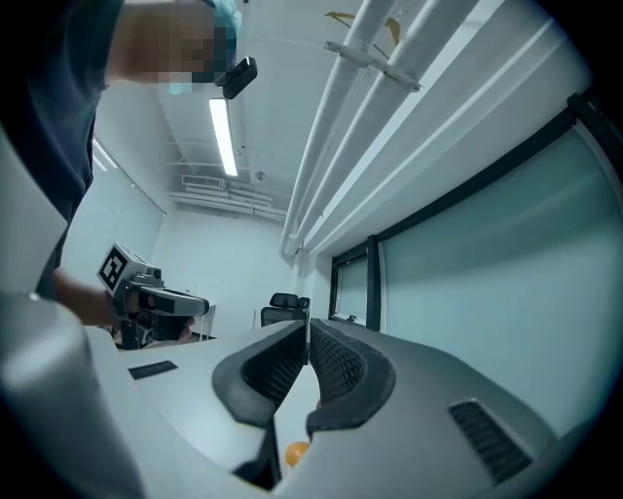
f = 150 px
estimated 3D distance, the spot at column 184, row 220 to the spot at column 183, row 219: 4 centimeters
direct distance the spot at column 342, row 181–the spot at column 253, row 151: 207 centimeters
the spot at column 197, row 203 vs the spot at column 342, row 181 farther: the spot at column 197, row 203
range to the spot at column 183, row 219: 280 centimeters
nearest pick (the spot at column 253, row 151, the spot at column 238, row 234): the spot at column 253, row 151
shallower of the spot at column 184, row 220 and the spot at column 378, row 220: the spot at column 378, row 220
true distance the spot at column 197, row 203 to the spot at column 238, row 234: 118 centimeters
